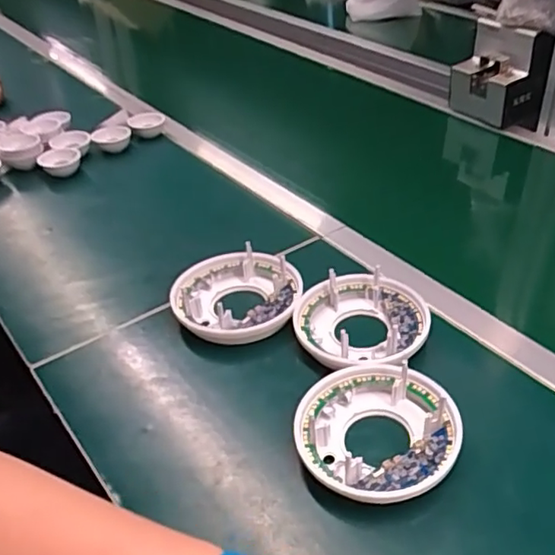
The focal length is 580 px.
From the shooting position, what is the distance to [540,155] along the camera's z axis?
910 millimetres

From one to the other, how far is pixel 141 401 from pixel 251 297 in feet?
0.497

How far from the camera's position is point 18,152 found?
2.893 feet

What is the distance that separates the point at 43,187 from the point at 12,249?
13.5 cm

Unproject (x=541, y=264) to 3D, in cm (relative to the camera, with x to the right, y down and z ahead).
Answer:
(50.8, -2.4, 105.6)

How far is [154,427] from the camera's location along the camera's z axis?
1.648 feet

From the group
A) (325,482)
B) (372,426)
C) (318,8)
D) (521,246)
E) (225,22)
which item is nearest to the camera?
(325,482)

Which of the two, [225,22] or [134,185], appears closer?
[134,185]

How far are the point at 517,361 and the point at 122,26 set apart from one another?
1715 mm

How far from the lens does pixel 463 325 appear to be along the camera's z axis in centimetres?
56.6

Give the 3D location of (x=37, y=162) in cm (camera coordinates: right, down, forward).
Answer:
(-32.5, -15.6, 87.1)

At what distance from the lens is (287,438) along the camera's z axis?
18.49 inches

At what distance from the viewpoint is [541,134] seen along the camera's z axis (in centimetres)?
90.2

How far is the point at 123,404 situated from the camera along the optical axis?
52.7cm

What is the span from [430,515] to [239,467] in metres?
0.155

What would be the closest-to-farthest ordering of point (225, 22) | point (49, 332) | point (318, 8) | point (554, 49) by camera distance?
point (49, 332) < point (554, 49) < point (225, 22) < point (318, 8)

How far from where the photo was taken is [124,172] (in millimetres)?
883

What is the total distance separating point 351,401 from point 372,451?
0.168ft

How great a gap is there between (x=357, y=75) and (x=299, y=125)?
0.300 metres

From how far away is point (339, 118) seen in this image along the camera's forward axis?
4.376 ft

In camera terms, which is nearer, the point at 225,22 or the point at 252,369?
the point at 252,369

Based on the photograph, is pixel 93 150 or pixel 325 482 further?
pixel 93 150

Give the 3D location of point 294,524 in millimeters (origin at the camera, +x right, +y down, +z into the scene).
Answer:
(13, 182, 416)
